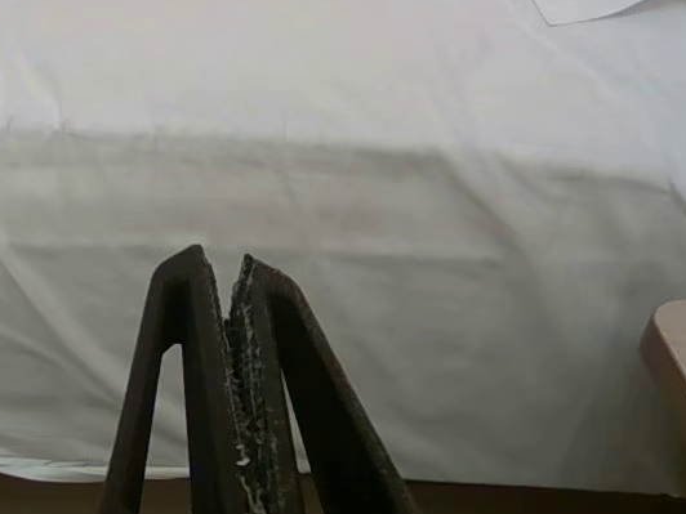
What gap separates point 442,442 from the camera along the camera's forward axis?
1.603 ft

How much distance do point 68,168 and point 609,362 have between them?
290 millimetres

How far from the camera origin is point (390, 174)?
1.317 ft

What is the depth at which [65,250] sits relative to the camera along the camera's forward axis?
0.40 metres

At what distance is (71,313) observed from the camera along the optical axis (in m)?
0.41

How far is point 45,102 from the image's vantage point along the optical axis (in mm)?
391

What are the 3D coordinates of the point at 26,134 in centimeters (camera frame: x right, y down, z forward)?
(-15.2, -6.0, 38.4)

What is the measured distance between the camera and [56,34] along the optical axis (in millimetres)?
423

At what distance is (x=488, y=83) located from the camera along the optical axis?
42.0 centimetres

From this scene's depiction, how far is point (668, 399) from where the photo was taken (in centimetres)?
38.4

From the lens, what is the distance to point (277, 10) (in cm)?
45.2

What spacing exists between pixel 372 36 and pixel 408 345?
0.16 m

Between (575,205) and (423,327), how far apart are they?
9.1 cm

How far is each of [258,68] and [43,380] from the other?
8.07 inches

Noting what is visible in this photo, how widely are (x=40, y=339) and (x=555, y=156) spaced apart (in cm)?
26.9

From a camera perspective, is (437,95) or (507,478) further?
(507,478)

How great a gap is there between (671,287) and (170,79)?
26.2cm

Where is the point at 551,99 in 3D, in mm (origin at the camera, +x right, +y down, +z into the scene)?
(93, -72, 420)

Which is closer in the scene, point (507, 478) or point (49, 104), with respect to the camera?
point (49, 104)

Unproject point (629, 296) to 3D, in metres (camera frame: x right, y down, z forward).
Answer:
(0.135, 0.021, 0.438)
